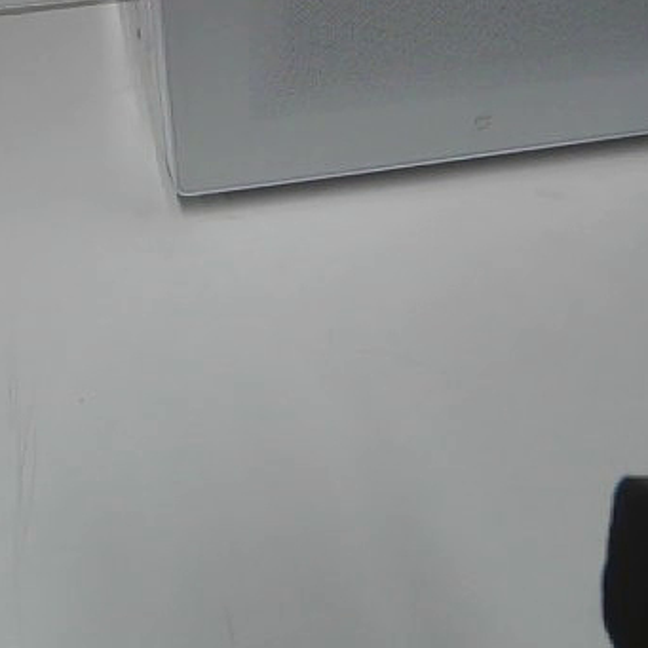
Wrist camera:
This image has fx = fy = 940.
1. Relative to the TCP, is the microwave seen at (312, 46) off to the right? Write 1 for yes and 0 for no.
1
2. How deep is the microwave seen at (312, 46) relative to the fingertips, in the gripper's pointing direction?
Approximately 15 inches
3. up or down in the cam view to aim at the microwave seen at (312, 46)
Up
